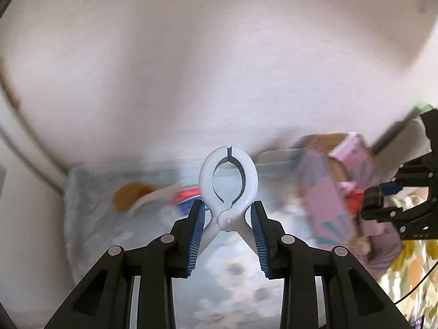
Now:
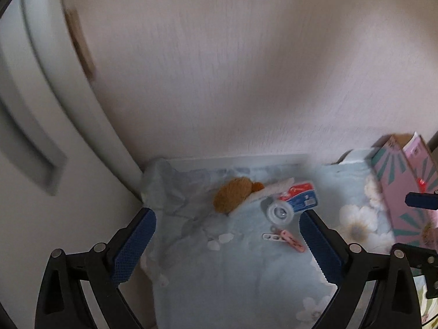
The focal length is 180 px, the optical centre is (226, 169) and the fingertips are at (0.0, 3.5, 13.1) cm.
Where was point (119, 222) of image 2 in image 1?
[49, 218]
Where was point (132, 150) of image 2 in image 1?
[55, 158]
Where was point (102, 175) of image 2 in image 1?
[32, 180]
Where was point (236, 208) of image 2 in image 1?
[130, 209]
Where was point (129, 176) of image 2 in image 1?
[54, 179]
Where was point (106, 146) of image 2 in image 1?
[32, 157]
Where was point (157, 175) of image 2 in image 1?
[74, 179]
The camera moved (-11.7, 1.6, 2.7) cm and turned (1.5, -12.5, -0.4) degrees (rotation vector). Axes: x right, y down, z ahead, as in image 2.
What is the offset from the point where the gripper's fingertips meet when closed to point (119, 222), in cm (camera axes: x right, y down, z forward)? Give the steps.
Same point in image 1: (49, 218)
Lens distortion: too large to triangulate
Estimated depth: about 25.2 cm
Right of the camera: about -17.8 cm
Down from the camera: about 8.8 cm
Offset = (right, down, depth) - fingertips = (-17.8, 8.8, 25.2) - (0.0, 3.5, 13.1) = (-17.8, 5.3, 12.1) cm
Between the fingers? no
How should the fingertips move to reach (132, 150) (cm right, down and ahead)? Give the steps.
Same point in image 1: (55, 158)
Lens distortion: too large to triangulate
Estimated depth: about 26.4 cm
Right of the camera: about -15.3 cm
Down from the camera: about -3.0 cm
Offset = (right, down, depth) - fingertips = (-15.3, -3.0, 26.4) - (0.0, 3.5, 13.1) = (-15.3, -6.5, 13.3) cm
Between the fingers? no
